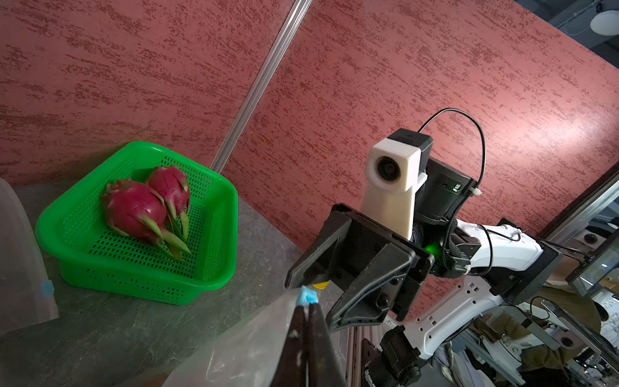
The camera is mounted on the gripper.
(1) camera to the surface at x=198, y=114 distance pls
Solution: 25.1 inches
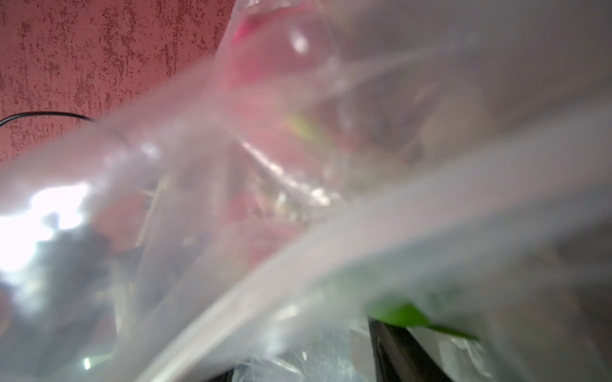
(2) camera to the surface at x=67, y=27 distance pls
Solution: 16.5 inches
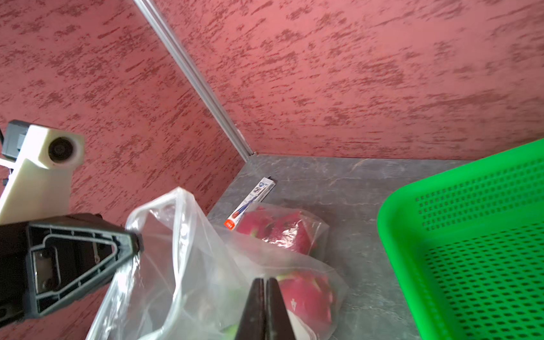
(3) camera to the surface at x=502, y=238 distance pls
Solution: 12.6 inches
